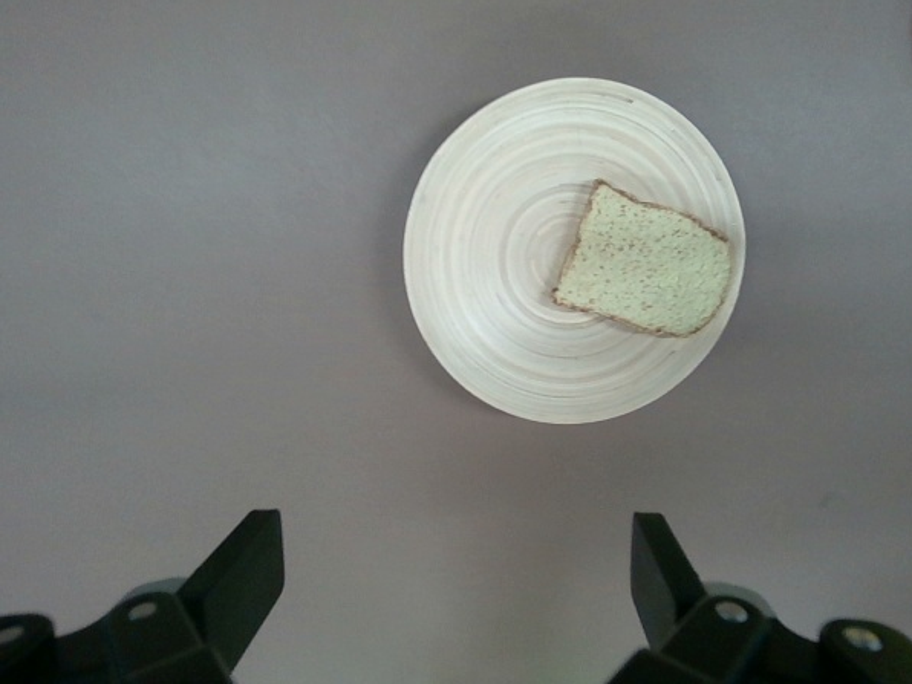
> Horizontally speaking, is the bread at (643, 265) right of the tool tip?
yes
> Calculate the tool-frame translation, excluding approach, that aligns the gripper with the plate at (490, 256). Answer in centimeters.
0.6 to the right and 9.0 up
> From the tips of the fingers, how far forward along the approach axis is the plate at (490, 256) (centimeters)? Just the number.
38.9
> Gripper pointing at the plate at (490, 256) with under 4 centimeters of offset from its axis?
no
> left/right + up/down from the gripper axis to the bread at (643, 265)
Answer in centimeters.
14.2 to the right and 8.1 up
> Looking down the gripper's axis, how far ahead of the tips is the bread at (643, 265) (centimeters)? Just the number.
37.4
